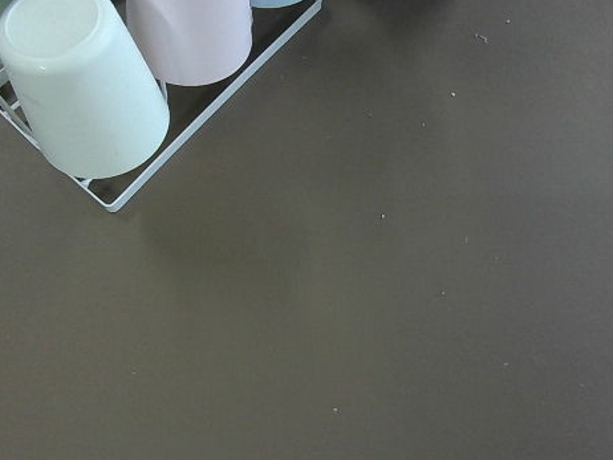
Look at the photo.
<question>How far is the spot at (238,431) from where the picture was taken?</question>
<answer>The camera sees the spot at (238,431) at a depth of 38.9 cm.</answer>
<question>How far is the spot at (604,322) from me, looking through this camera?</question>
<answer>In camera coordinates, the spot at (604,322) has a depth of 42.7 cm.</answer>
<question>The spot at (470,382): less than 82 cm from camera?</question>
<answer>Yes.</answer>
